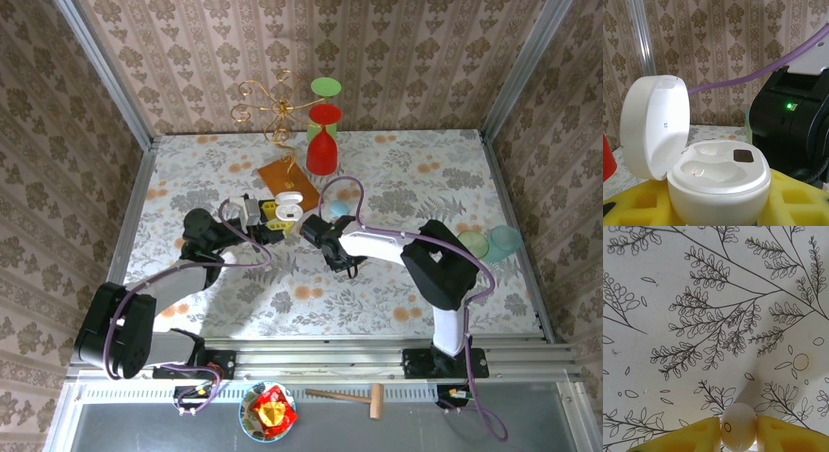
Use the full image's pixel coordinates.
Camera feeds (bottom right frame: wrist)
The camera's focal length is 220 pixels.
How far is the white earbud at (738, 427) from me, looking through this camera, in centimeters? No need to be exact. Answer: 8 cm
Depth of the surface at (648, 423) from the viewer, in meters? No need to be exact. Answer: 0.09 m
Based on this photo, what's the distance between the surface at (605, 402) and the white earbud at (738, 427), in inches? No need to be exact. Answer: 2 in
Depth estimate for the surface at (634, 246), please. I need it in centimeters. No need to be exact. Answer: 8 cm
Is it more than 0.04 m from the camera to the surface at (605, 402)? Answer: yes
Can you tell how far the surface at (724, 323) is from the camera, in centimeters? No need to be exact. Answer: 9 cm
